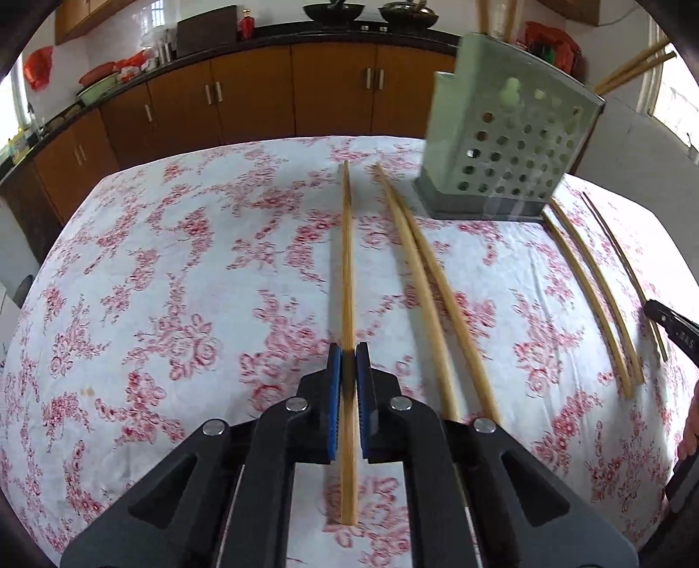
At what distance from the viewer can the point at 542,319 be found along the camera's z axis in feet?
0.470

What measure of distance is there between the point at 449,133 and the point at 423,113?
124.9 centimetres

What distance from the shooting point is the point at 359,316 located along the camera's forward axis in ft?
0.468

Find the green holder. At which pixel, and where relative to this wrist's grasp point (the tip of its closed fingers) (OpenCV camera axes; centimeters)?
(503,140), offset (10.4, -13.1, 1.0)

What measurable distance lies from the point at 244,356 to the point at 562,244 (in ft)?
0.871

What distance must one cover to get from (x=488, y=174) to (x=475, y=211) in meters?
0.036

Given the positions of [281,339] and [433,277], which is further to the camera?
[433,277]

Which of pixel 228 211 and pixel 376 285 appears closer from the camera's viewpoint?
pixel 376 285

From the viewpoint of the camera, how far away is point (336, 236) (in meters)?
0.178

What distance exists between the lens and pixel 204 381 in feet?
0.378

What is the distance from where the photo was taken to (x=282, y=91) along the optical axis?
38.44 inches

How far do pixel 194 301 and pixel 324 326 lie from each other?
8.1 centimetres

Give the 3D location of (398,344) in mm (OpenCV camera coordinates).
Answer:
(25, 31, 133)

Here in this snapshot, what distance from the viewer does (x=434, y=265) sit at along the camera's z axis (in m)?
0.160

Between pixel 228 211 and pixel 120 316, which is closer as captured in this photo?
pixel 120 316

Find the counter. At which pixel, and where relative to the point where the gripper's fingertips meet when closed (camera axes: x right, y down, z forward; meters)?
(175,262), offset (-0.121, -0.050, 0.030)

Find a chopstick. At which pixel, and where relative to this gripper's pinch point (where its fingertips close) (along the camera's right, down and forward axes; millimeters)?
(347, 262), offset (0, -47, 32)

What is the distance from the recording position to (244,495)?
0.127ft

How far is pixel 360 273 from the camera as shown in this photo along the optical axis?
160 mm

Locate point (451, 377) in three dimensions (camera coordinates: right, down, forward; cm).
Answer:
(5.1, 4.7, 12.2)
